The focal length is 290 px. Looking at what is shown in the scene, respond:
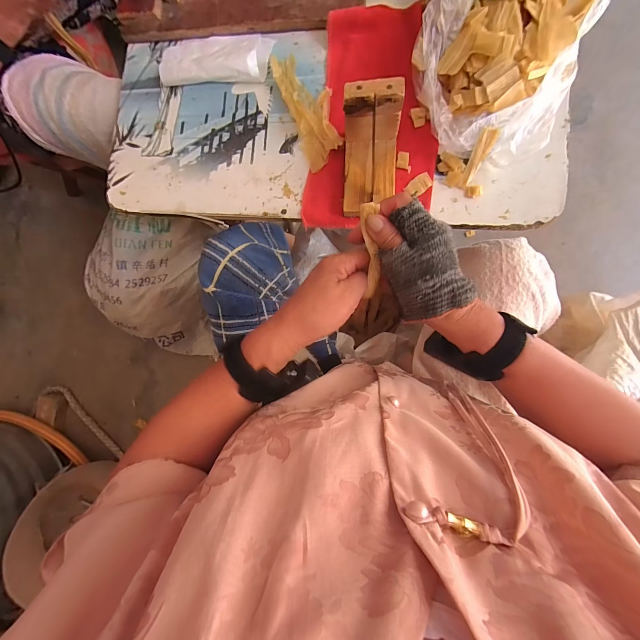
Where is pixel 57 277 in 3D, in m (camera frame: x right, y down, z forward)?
(-0.859, -0.139, 0.954)

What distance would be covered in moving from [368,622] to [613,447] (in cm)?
24.1

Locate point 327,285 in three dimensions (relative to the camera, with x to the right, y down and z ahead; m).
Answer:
(0.007, -0.030, 0.258)

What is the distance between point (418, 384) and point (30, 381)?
49.08 inches

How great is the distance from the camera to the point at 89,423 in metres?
0.913

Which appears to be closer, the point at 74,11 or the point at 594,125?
the point at 74,11

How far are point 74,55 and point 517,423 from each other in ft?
2.994

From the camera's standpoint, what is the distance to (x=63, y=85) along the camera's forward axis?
0.465 meters

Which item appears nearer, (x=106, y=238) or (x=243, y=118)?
(x=243, y=118)

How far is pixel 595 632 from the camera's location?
122mm

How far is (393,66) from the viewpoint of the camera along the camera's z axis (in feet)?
1.202

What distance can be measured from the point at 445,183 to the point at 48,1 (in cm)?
66.4

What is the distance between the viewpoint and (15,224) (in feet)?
3.299

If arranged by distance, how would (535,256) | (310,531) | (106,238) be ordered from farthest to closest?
(106,238)
(535,256)
(310,531)

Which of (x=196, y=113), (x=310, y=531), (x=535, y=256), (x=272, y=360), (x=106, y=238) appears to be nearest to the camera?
(x=310, y=531)

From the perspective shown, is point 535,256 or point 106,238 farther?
point 106,238

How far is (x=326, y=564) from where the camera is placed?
144mm

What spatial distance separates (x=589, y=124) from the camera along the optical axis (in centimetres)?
77.6

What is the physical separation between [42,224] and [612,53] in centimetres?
179.1

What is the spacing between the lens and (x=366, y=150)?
1.139 feet

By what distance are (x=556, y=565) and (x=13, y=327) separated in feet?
4.682

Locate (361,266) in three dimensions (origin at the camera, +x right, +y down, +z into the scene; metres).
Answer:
(0.040, -0.051, 0.279)

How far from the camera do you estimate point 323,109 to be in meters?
0.370
